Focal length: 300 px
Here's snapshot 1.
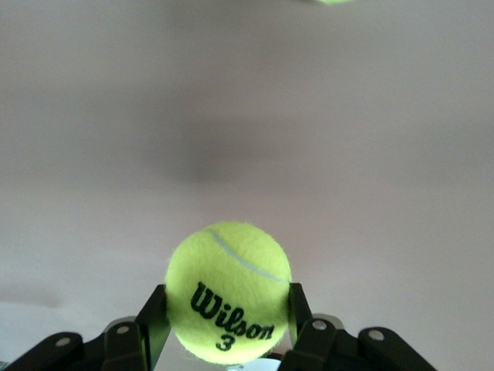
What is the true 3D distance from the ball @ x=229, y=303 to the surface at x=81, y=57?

29.1 cm.

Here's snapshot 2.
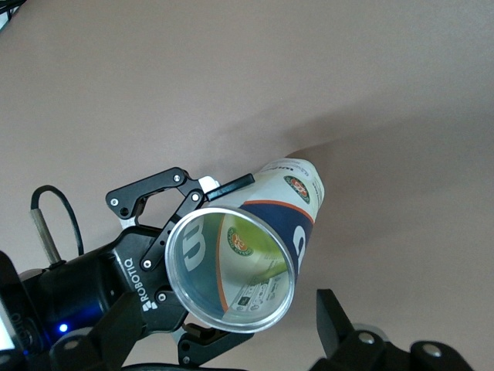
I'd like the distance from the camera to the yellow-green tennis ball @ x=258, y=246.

19.1 cm.

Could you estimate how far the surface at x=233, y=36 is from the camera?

32.6 cm.

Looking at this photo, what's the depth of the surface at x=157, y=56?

37.2 cm.

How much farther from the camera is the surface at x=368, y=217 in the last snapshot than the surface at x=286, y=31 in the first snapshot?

7.8 cm.

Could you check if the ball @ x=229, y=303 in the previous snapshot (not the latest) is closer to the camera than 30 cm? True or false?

True.

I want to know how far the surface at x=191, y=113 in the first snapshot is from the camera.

31.0 cm.

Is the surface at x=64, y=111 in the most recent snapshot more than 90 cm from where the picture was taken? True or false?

False.

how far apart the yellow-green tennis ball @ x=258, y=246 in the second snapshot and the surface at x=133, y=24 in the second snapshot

33.6 cm.

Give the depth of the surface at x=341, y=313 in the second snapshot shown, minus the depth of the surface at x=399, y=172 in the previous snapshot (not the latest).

-19.0 cm.

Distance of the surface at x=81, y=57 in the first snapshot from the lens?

29.2 cm.

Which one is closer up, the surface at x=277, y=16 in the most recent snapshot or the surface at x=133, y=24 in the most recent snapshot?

The surface at x=277, y=16 in the most recent snapshot.

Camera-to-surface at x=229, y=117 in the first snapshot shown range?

30.7 cm.

